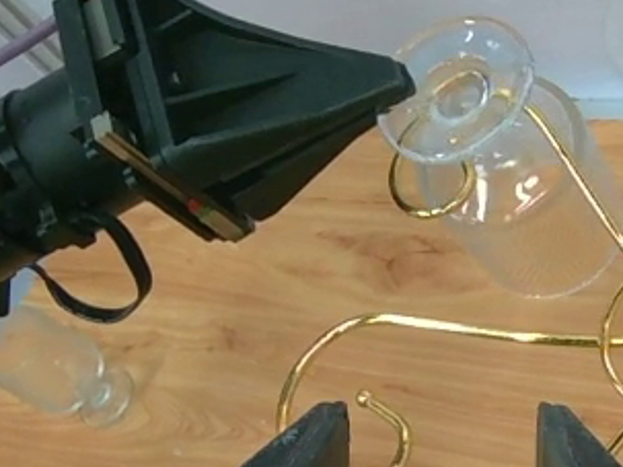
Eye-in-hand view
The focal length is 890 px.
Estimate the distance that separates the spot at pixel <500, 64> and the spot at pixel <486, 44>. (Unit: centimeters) 0.9 centimetres
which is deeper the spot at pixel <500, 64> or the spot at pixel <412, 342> the spot at pixel <412, 342>
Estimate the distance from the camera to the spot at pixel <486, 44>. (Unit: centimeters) 29.4 centimetres
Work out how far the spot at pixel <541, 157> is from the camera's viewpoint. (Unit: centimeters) 30.0 centimetres
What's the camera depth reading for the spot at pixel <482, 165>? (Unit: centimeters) 30.4 centimetres
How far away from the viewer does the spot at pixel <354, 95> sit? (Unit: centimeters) 30.6 centimetres
